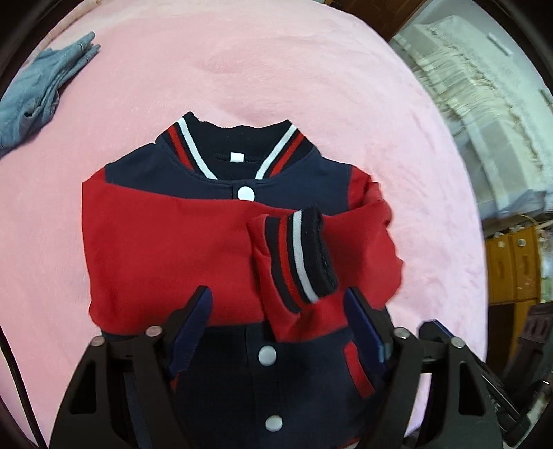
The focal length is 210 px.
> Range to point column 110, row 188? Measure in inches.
I'd say 5.9 in.
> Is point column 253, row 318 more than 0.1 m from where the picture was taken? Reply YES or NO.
YES
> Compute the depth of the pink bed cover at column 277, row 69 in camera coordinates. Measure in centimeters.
About 27.5 cm.
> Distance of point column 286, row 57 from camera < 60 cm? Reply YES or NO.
YES
